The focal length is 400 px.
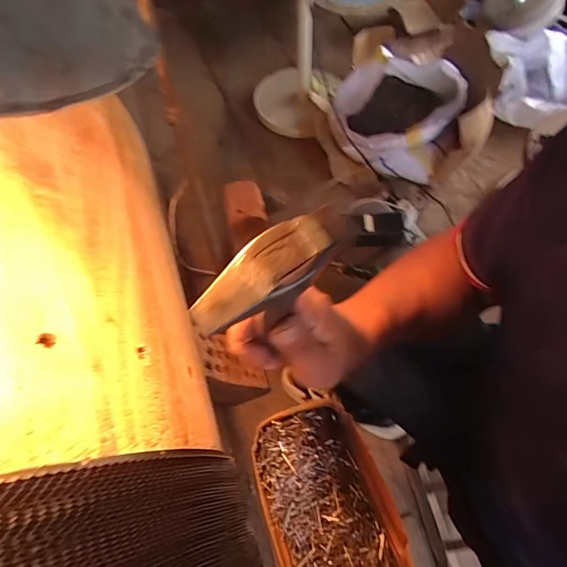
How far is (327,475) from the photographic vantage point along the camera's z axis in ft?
1.516

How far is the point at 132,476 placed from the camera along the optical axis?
30.1cm

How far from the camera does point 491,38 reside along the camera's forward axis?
1.174m

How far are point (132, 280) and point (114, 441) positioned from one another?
0.172 meters

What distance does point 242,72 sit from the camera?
1.339 meters

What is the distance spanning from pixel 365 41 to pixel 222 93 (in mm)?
530

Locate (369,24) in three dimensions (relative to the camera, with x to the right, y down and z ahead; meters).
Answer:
(0.305, -0.925, 1.433)

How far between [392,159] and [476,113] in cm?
24.4

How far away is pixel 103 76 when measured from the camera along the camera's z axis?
0.489 feet

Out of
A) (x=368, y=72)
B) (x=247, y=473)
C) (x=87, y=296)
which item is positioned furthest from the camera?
(x=368, y=72)

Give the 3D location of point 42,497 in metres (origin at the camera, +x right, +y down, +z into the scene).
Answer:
(-0.149, 0.133, 0.249)

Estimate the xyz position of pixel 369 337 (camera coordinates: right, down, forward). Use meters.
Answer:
(0.077, 0.048, 0.360)

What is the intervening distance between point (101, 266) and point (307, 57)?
1.203 meters

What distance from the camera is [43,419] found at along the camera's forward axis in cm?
27.7

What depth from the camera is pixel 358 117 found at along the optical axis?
121.2 centimetres

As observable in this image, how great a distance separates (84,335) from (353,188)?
96.6 centimetres

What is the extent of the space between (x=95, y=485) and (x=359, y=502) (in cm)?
29.6

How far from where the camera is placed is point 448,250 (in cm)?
40.3

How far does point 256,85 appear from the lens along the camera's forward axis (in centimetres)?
141.4

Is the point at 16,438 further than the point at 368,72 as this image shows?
No

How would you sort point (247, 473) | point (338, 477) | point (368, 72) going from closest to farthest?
1. point (338, 477)
2. point (247, 473)
3. point (368, 72)

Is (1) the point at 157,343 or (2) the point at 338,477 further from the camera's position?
(2) the point at 338,477
